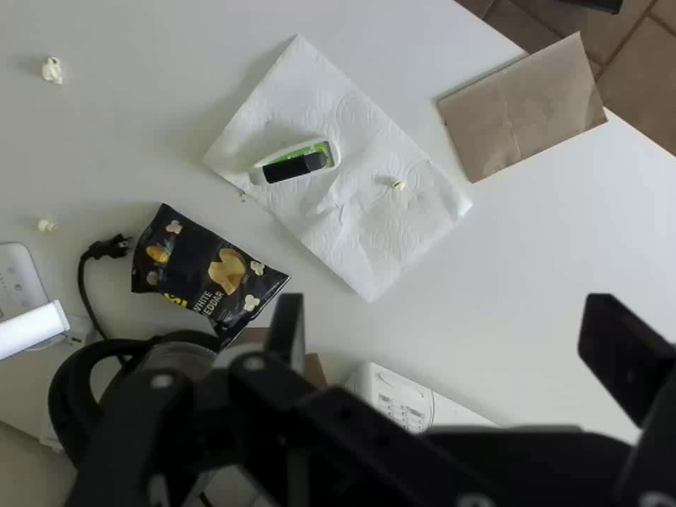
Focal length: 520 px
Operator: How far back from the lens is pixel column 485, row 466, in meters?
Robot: 0.085
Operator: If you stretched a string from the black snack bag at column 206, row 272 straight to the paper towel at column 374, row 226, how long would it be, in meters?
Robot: 0.208
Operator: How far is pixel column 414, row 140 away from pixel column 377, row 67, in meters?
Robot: 0.091
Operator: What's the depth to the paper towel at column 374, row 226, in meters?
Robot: 0.632
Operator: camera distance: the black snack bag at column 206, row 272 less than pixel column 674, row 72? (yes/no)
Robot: Yes.
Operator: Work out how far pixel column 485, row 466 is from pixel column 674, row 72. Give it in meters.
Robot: 1.522
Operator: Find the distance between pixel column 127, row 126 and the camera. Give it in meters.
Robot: 0.608
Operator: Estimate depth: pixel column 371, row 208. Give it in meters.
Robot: 0.625
